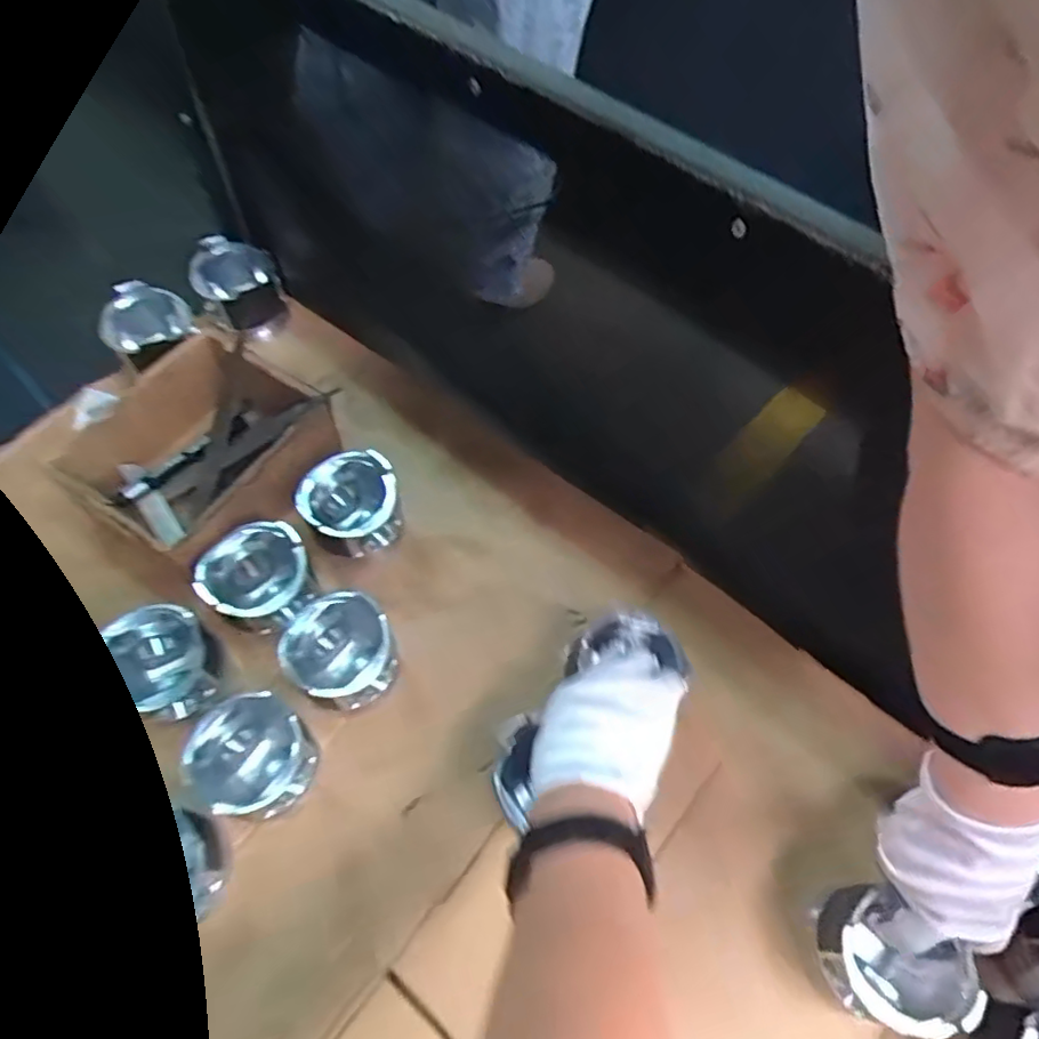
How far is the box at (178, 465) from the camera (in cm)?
62.2
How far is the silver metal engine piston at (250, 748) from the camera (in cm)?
51.2
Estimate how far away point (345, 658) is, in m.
0.51
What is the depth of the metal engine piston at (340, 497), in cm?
61.4
